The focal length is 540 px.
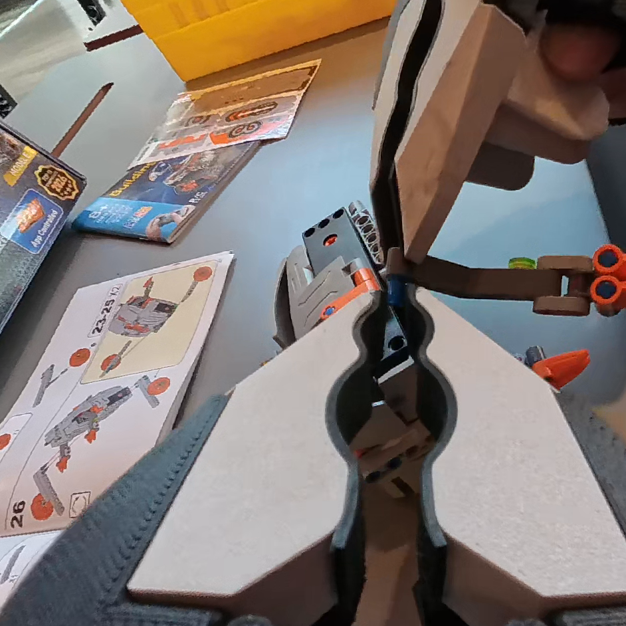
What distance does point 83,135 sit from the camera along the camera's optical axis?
0.64m

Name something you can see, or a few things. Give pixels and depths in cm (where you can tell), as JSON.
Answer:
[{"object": "blue pin", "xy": [393, 292]}, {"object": "open instruction booklet", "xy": [94, 395], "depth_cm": 32.7}]

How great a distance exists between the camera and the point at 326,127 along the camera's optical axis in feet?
1.46

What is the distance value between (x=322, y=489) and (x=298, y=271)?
16.6 centimetres

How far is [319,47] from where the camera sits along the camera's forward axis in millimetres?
561

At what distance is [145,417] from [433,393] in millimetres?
223

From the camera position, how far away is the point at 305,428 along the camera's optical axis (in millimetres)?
89

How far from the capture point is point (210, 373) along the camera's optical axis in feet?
1.00

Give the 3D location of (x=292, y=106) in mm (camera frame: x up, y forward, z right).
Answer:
(178, 488, -12)

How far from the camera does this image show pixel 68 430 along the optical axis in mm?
311

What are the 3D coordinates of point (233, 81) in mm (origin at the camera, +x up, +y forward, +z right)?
(235, 586, -74)

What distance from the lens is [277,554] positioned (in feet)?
0.23

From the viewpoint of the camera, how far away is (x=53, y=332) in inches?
15.74
